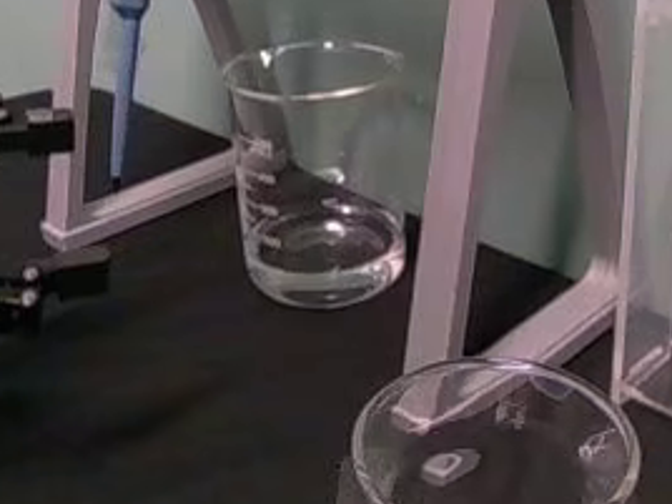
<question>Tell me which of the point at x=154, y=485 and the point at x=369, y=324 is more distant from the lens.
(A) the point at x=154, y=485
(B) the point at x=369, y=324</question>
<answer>B</answer>
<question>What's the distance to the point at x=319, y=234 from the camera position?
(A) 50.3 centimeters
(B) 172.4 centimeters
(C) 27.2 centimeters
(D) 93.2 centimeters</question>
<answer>A</answer>
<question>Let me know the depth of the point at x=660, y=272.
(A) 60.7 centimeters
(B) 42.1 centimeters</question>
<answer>B</answer>
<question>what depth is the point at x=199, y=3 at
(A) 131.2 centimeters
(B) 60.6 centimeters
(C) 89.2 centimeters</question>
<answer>B</answer>
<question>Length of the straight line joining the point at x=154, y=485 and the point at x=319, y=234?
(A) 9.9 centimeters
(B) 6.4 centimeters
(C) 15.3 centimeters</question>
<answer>C</answer>
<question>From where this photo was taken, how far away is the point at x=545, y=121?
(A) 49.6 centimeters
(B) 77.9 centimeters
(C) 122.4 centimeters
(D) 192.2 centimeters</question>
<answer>A</answer>
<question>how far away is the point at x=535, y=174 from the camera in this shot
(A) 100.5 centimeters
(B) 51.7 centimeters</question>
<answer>B</answer>
